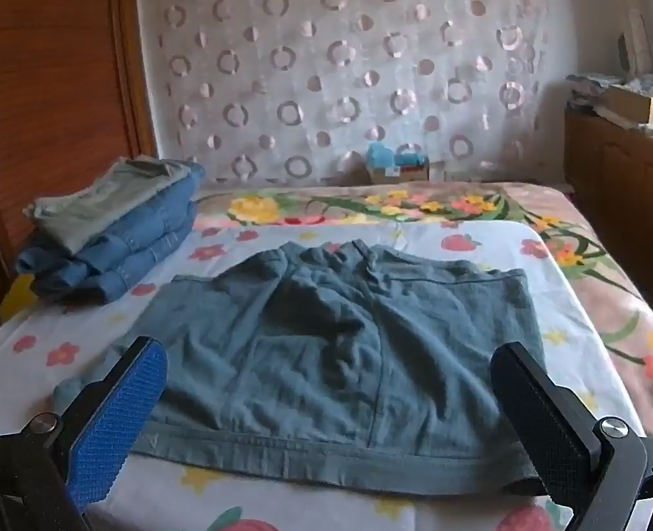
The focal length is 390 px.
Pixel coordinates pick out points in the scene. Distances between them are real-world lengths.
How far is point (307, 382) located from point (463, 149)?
6.598ft

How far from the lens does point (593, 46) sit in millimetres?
1605

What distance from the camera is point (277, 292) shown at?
1.308ft

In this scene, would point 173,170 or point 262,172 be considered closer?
point 173,170

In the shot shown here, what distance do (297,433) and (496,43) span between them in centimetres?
213.8

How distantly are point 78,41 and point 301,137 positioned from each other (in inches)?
54.38

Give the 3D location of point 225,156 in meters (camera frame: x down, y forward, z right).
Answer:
(-0.645, 2.253, -0.613)

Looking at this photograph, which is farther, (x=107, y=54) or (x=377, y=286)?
(x=107, y=54)

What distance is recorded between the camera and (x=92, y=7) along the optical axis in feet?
3.10

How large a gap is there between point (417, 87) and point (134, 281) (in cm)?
190.6

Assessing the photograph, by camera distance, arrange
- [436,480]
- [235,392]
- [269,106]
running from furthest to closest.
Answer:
[269,106] → [235,392] → [436,480]

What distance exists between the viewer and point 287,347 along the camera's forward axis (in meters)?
0.34

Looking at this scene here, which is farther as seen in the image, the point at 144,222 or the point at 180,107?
the point at 180,107

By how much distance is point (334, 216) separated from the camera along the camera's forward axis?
1.36 meters

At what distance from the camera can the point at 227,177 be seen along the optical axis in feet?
7.59

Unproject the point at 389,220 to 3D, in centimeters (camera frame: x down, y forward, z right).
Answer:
(-14.4, 126.7, 20.4)

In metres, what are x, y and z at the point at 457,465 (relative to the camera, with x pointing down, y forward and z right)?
(0.124, 0.211, 0.080)

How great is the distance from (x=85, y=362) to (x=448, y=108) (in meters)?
2.07

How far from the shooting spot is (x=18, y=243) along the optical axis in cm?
78.8

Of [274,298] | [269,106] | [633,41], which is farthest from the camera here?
[269,106]

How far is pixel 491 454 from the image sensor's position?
0.21 meters

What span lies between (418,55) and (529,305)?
190.6 cm

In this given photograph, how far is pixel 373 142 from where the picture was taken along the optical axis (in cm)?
210.8
